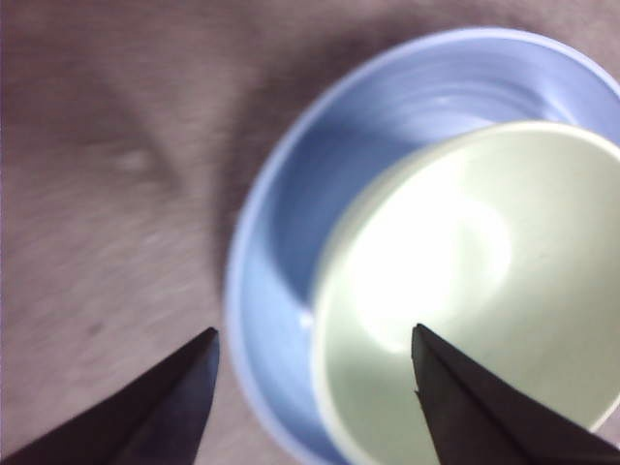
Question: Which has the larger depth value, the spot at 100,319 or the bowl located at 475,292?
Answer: the bowl located at 475,292

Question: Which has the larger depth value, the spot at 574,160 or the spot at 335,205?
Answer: the spot at 335,205

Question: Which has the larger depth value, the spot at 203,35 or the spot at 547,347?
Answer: the spot at 547,347

